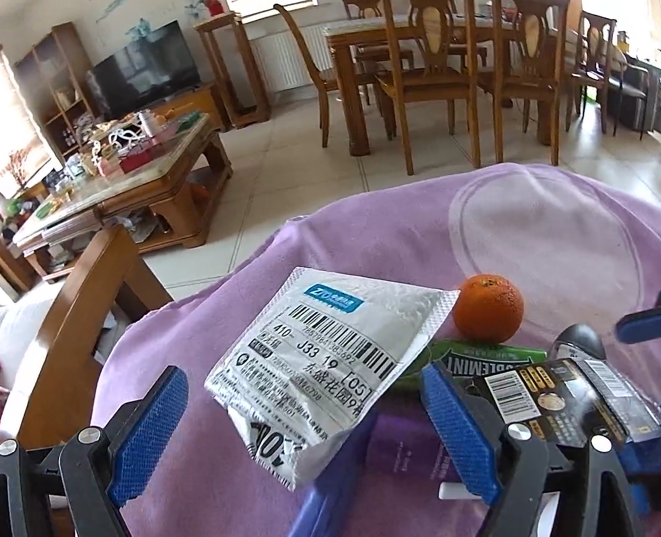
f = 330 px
Prompt: In this picture, how far from the camera is the surface at (495,51)? Round it. Don't use digits.
Response: one hundred fourteen centimetres

Prompt: Where in the image can you see the purple cloth?
Response: (217,536)

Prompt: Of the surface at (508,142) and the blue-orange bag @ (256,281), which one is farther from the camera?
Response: not in the image

Prompt: Locate a purple bottle with one point.
Response: (404,449)

Prompt: Where in the image can you see a torn grey mailing bag?
Response: (325,372)

